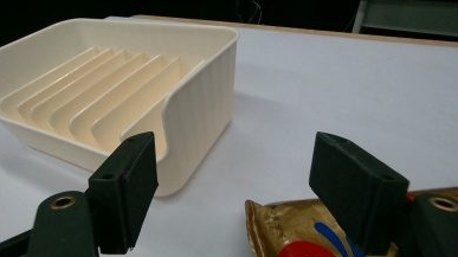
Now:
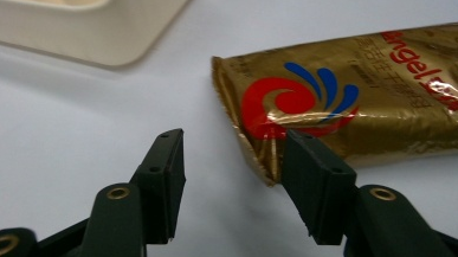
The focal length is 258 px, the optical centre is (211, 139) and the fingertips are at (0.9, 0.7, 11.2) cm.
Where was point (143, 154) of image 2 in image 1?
out of view
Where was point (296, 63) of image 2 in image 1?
[325, 223]
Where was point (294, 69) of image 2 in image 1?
[323, 231]
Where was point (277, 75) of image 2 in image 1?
[308, 238]
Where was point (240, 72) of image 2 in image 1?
[274, 229]
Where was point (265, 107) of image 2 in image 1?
out of view
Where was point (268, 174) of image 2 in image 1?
out of view
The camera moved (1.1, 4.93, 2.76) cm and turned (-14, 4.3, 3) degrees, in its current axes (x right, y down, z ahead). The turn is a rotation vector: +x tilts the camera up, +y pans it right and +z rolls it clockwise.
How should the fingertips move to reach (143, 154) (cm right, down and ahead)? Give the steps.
Match in image 1: out of view, so can't triangulate
Depth ≈ 14.8 cm
Right of the camera = (x − centre x) × depth ÷ focal length = (143 − 211) × 14.8 ÷ 258 = -3.9 cm
Down from the camera = (y − centre y) × depth ÷ focal length = (154 − 139) × 14.8 ÷ 258 = 0.9 cm
From the fingertips = (right, down, depth) − fingertips = (-3.9, 0.9, 14.8) − (0.9, 0.7, 11.2) = (-4.8, 0.2, 3.6) cm
Between the fingers? no
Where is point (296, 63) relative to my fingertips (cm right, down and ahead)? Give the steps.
Match in image 1: (325, 223)
Lens distortion: small
Corrected for the turn = (325, 223) rotated by (14, -4.3, -3) degrees = (300, 151)
Disparity in y = 151 − 63 = 88 px
Pixels from centre = 151 − 139 = 12 px
Depth = (focal length × move down − pixels from centre × move ahead) ÷ disparity = (258 × 4.93 − 12 × 2.76) ÷ 88 = (1271.94 − 33.12) ÷ 88 = 1238.82 ÷ 88 = 14.1 cm
Right of the camera = (x − centre x) × depth ÷ focal length = (296 − 211) × 14.1 ÷ 258 = 4.6 cm
Down from the camera = (y − centre y) × depth ÷ focal length = (63 − 139) × 14.1 ÷ 258 = -4.2 cm
From the fingertips = (right, down, depth) − fingertips = (4.6, -4.2, 14.1) − (0.9, 0.7, 11.2) = (3.7, -4.9, 2.9) cm
Between the fingers? no
